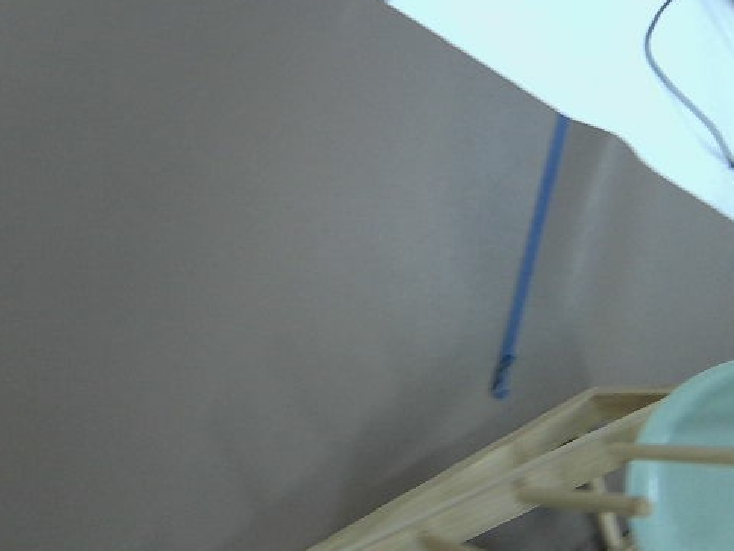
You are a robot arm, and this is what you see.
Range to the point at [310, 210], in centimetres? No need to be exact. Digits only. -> 43
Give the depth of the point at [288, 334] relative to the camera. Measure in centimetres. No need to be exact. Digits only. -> 41
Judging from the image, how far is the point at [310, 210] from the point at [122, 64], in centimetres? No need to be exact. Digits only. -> 14
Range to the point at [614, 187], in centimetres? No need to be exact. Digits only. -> 55
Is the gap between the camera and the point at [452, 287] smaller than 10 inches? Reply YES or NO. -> NO
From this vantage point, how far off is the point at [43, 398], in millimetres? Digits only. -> 344
